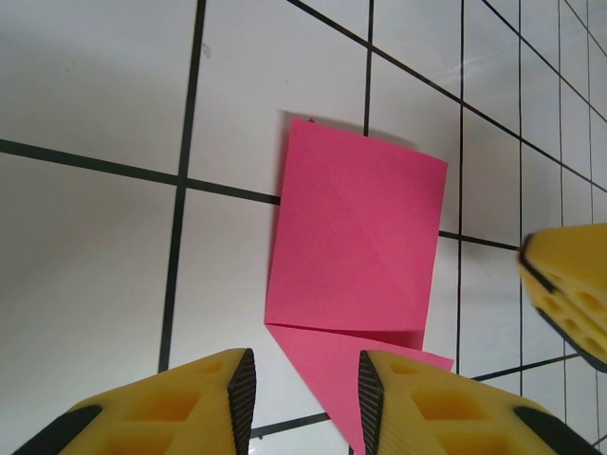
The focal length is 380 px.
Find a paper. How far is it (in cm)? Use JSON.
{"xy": [361, 199], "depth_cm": 19.2}
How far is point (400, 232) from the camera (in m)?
0.20
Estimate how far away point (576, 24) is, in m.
0.45
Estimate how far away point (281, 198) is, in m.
0.17
